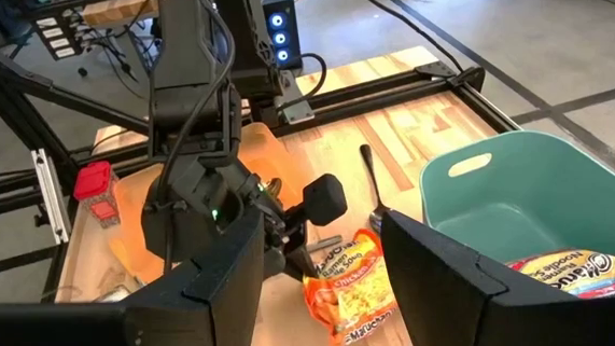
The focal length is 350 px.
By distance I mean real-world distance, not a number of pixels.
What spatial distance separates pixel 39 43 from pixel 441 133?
4.170m

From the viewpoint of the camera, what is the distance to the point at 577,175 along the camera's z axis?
40.0 centimetres

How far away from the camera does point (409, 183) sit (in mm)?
547

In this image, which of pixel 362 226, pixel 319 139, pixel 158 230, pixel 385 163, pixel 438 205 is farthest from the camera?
pixel 319 139

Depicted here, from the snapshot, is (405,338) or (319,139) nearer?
(405,338)

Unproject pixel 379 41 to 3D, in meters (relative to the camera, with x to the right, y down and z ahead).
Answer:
(0.559, -1.022, 2.736)

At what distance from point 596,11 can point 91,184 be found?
344.2 centimetres

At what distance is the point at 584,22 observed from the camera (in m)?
2.532

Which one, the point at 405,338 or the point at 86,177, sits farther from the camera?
the point at 86,177

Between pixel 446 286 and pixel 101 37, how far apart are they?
177.1cm

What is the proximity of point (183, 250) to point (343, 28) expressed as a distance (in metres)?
3.002

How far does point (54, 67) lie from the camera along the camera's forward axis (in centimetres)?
292.0

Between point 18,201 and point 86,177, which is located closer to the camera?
point 86,177

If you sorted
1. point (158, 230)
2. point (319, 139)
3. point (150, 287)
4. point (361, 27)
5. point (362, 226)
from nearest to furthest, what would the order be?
point (150, 287), point (158, 230), point (362, 226), point (319, 139), point (361, 27)

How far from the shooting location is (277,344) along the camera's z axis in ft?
1.316

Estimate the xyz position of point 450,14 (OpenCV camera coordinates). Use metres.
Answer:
(1.177, -1.302, 2.898)

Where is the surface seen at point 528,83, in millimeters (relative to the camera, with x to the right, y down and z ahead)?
(1314, -532, 2111)

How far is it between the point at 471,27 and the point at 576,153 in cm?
272.6

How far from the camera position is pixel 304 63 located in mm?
2634

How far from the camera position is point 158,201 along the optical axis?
0.267 meters

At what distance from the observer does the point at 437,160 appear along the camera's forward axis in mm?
411

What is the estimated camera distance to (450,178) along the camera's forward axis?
1.447ft

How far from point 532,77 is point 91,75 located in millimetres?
3137
